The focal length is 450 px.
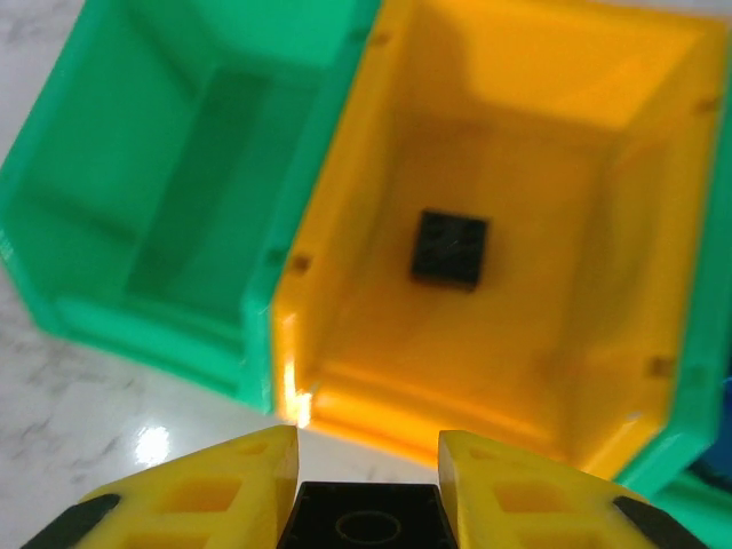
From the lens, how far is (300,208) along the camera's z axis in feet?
0.502

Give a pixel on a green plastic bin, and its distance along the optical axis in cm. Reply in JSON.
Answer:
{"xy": [136, 206], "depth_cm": 22.9}

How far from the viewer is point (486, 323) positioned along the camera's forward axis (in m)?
0.212

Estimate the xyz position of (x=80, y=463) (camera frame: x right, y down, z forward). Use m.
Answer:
(-0.142, 0.092, 0.221)

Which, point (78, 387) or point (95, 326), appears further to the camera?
point (78, 387)

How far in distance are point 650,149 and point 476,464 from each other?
15.9 cm

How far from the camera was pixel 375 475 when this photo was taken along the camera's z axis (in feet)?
0.679

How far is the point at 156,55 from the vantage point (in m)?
0.212

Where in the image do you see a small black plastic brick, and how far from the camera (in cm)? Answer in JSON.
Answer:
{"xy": [366, 522], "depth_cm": 8.3}

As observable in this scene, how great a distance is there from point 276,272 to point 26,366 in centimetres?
18.0

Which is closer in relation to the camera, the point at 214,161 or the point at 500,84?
the point at 500,84

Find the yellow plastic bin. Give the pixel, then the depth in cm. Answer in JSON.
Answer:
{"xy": [651, 229], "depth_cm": 15.5}

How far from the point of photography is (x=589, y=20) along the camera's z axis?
160mm

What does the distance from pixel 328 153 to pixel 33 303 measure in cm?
14.5

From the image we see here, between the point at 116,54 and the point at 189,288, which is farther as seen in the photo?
the point at 189,288

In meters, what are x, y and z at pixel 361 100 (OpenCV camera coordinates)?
(-0.001, -0.064, 0.160)

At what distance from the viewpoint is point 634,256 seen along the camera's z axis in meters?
0.163

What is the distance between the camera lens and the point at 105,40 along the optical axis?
0.184m

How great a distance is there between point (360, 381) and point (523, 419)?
0.262ft

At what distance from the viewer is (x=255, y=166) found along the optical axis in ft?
0.799
